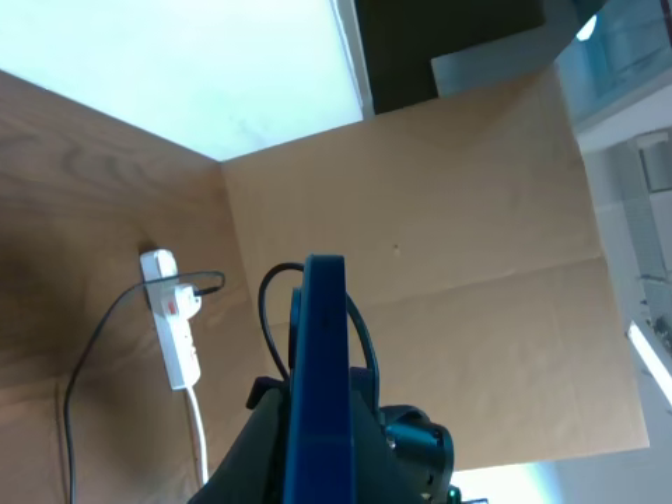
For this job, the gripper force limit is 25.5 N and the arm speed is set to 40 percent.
Prompt: Judging by depth only, is the socket near (177, 336) nearer to the viewer than the surface at (520, 336)?
Response: Yes

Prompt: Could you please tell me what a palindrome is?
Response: A palindrome is a word or phrase that reads the same forwards and backwards.

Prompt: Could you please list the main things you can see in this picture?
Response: Power strip, plug, cables, brown panels, gripper

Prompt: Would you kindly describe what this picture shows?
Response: A dark blue and black gripper is in front of a brown surface with a white power strip and cables, next to a large tan panel.

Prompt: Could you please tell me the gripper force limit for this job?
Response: The gripper force limit is 25.5 N.

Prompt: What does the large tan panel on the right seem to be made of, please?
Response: Cardboard

